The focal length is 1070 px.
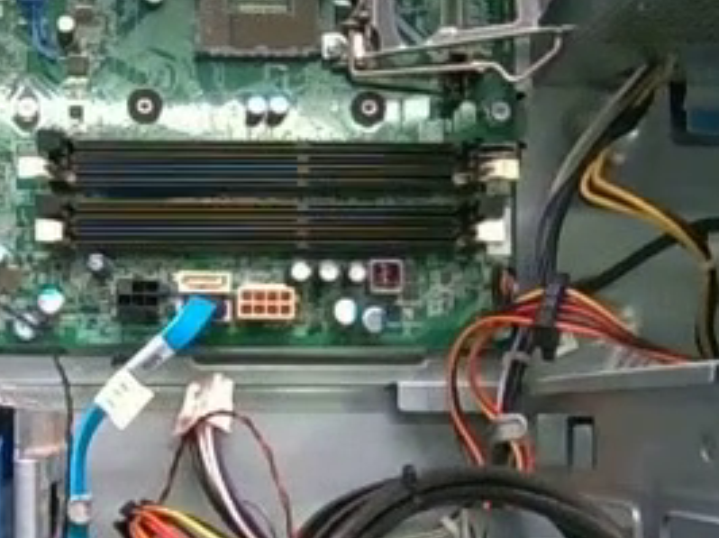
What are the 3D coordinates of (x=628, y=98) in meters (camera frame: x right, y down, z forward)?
(0.084, -0.053, 0.371)

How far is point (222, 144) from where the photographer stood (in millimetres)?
355

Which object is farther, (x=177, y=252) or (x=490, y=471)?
(x=177, y=252)

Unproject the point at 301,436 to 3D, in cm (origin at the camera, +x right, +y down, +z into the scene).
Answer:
(-2.0, 5.7, 36.2)

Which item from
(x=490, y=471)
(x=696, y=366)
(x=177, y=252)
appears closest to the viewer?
(x=696, y=366)

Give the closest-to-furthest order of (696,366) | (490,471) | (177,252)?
(696,366)
(490,471)
(177,252)

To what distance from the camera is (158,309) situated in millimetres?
347

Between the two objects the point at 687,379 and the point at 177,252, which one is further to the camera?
the point at 177,252

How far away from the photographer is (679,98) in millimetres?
402

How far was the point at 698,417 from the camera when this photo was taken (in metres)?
0.255

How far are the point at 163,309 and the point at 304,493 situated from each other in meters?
0.079

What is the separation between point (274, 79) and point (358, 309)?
82mm

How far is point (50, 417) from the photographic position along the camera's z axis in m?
0.267

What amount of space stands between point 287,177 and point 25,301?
0.313 feet

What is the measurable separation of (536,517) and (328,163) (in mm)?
130

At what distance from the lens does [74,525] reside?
0.281m

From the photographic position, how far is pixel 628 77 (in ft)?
1.263

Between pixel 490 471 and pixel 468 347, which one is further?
pixel 468 347

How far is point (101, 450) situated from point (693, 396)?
18.6 cm

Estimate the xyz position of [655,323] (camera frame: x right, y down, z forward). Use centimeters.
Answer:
(9.9, 2.0, 38.9)

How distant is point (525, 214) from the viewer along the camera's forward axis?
0.381 m

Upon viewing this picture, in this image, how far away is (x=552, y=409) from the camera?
0.335 meters

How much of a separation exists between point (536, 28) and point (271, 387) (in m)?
0.142
